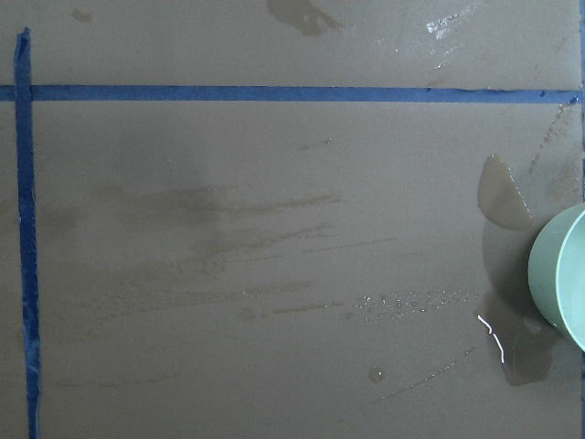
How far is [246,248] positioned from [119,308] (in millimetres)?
91

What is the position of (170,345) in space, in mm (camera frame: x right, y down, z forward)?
(-81, 82, 283)

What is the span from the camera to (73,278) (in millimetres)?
274

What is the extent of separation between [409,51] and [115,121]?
20.5 centimetres

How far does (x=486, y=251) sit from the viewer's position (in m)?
0.31

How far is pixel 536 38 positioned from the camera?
0.31m

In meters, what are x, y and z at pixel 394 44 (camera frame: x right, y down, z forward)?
(0.071, -0.124, 0.297)

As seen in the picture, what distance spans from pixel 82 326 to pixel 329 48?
24.7 cm

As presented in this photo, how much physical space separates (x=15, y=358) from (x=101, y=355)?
0.05m

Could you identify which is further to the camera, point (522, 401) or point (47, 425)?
point (522, 401)

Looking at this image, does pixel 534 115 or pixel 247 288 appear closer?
pixel 247 288

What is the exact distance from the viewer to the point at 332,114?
0.29 metres

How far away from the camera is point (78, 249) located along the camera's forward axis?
0.898 ft

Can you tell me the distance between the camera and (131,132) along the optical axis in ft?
0.91

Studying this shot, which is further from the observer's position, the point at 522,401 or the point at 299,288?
the point at 522,401

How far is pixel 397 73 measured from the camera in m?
0.30

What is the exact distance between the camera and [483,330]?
1.021 feet

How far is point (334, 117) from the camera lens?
0.961ft

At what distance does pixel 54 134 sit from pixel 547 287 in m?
0.34

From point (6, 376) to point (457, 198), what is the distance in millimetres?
324

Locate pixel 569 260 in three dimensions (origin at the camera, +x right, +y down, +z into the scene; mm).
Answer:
(203, 28, 311)
